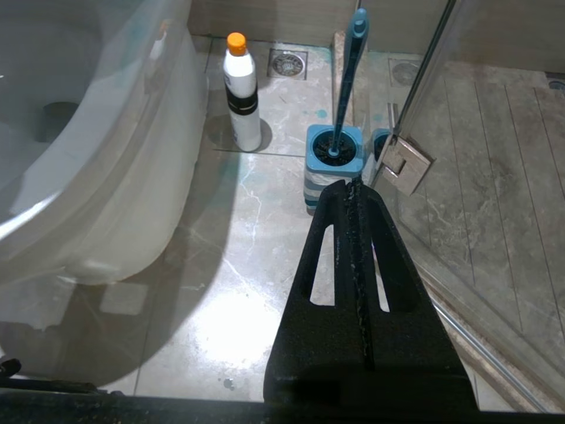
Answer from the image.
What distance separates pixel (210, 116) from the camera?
about 82.4 cm
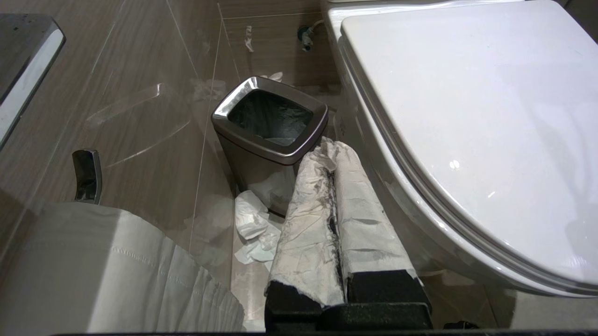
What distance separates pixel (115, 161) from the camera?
about 33.9 cm
